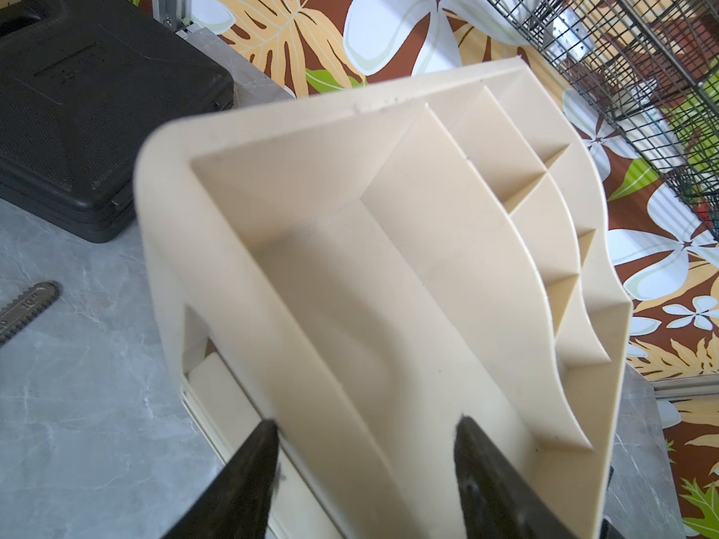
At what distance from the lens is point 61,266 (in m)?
0.270

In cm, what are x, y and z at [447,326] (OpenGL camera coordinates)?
(5.5, -3.3, -18.8)

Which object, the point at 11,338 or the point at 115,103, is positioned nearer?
the point at 11,338

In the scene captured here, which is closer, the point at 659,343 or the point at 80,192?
the point at 80,192

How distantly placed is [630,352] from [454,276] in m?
0.767

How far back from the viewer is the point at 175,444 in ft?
0.854

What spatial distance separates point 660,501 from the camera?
0.539 metres

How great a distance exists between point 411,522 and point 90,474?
0.278 meters

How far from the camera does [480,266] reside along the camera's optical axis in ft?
0.530

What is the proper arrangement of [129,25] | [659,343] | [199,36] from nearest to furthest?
[129,25] < [199,36] < [659,343]

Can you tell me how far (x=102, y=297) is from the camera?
0.904 feet

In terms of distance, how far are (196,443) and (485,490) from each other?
0.276 metres

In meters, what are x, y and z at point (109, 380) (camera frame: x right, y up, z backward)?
(-0.208, -0.087, -0.257)

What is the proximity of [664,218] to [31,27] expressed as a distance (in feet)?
2.565

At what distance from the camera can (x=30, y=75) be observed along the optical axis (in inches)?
10.13

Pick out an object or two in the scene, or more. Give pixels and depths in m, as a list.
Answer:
- black case (60, 103): 0.261 m

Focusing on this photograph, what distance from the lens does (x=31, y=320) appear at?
248 millimetres

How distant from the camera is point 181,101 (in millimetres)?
317
